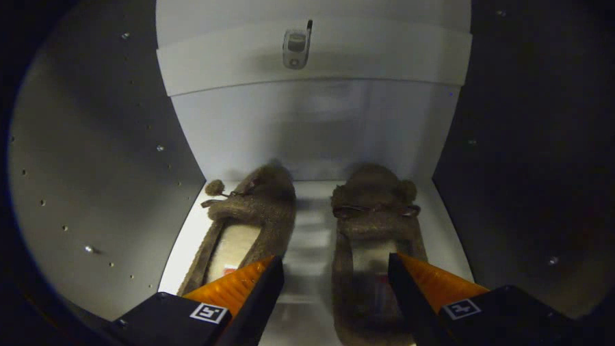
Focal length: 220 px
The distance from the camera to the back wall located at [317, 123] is 9.4 in.
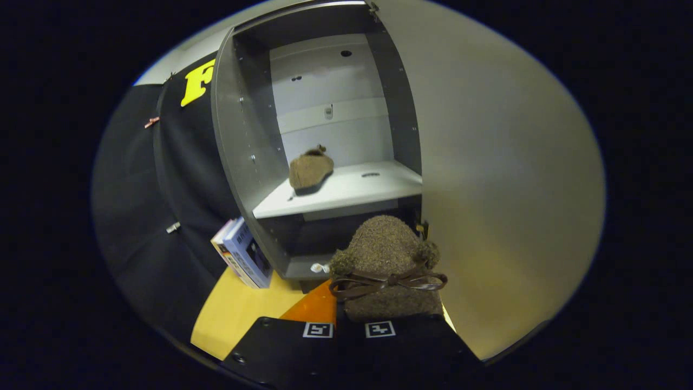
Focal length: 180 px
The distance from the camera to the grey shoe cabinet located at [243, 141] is 11.5 in.
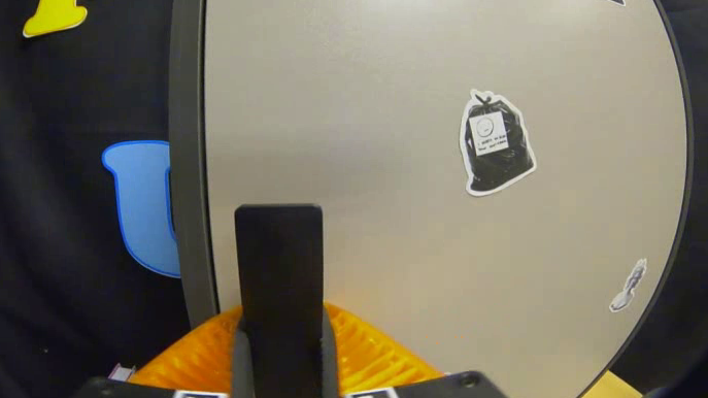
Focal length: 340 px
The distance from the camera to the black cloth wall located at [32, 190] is 16.4 in.
